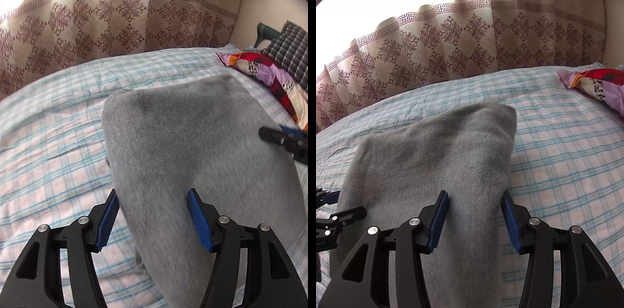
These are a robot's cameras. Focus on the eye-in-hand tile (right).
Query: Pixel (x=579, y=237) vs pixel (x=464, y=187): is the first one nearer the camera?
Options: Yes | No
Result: Yes
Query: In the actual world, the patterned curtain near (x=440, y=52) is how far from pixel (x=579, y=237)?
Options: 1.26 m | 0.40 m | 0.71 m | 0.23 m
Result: 0.71 m
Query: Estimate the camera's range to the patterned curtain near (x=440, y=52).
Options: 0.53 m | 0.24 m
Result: 0.53 m
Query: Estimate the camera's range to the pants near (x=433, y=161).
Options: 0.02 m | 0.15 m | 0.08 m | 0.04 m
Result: 0.15 m
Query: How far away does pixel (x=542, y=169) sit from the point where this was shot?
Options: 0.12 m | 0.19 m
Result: 0.19 m
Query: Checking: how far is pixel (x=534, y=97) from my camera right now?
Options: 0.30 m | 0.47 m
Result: 0.30 m
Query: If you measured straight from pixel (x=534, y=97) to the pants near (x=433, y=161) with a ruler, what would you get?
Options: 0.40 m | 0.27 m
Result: 0.27 m
